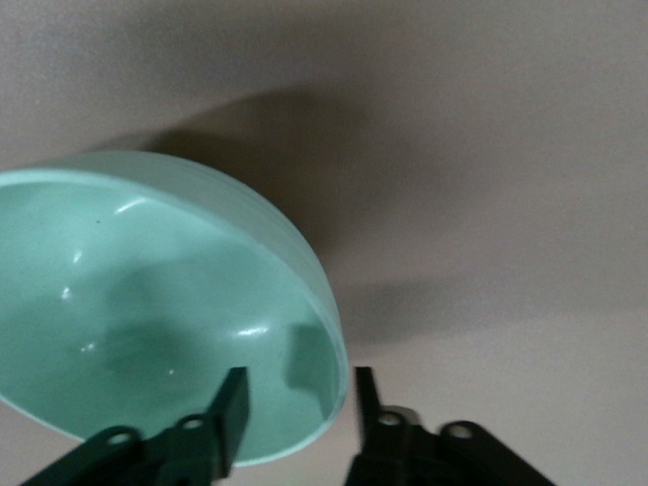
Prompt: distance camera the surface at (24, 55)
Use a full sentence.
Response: From where the picture was taken, the surface at (24, 55) is about 127 millimeters away.

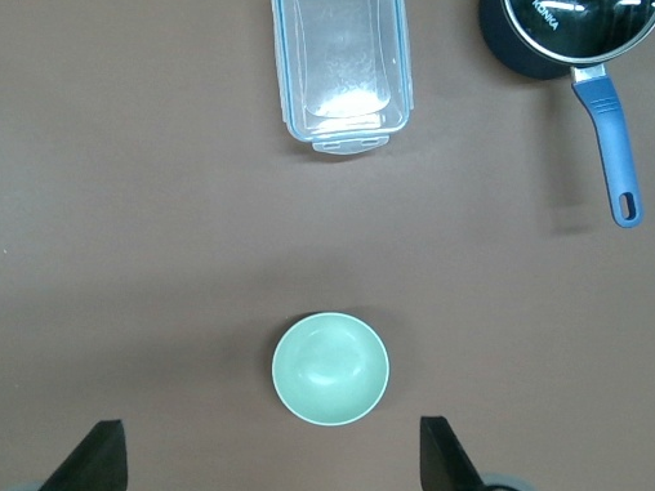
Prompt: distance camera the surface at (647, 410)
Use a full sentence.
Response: From where the picture was taken, the surface at (647, 410) is about 650 millimeters away.

